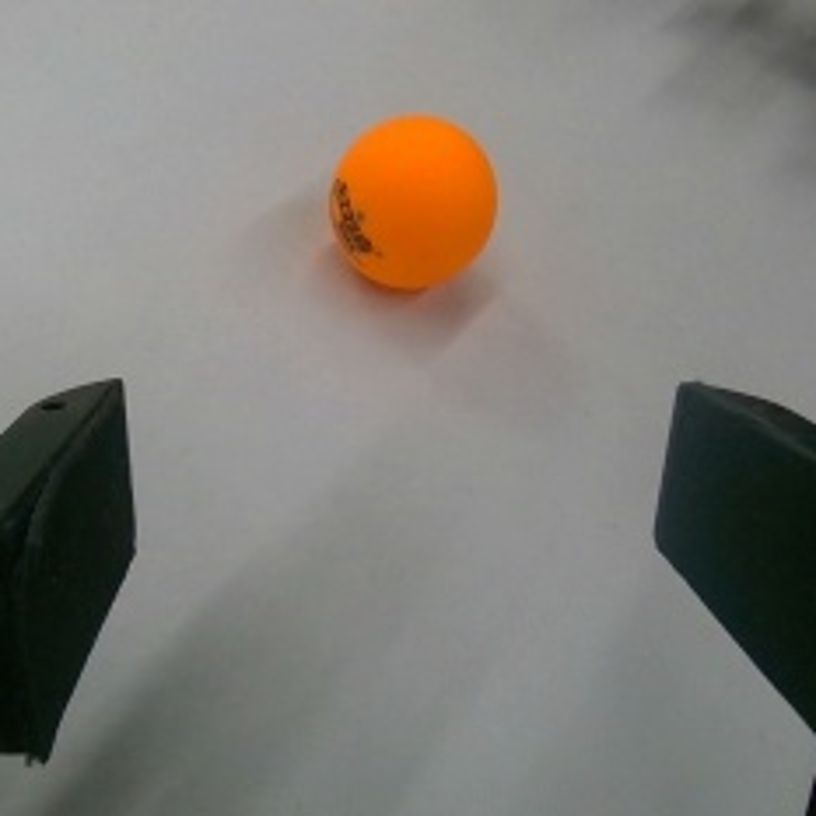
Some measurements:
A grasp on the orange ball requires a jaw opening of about 3.8 centimeters.
